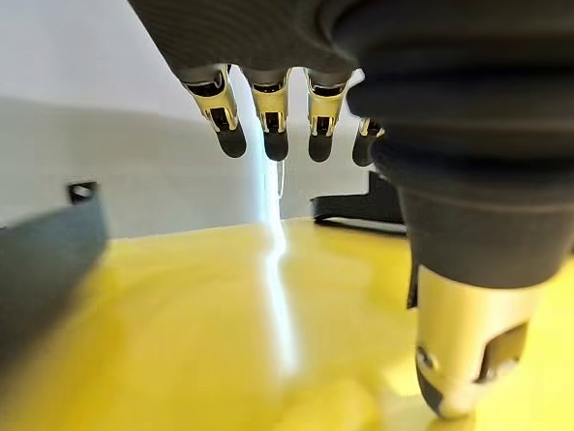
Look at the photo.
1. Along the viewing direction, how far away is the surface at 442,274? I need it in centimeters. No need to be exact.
about 7 cm
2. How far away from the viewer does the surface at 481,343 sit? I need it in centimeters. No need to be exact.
about 7 cm
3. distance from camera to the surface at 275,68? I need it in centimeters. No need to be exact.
about 9 cm
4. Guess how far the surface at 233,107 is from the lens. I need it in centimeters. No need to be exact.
about 17 cm
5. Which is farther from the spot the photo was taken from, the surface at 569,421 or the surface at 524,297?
the surface at 569,421
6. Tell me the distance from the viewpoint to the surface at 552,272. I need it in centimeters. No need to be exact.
about 6 cm
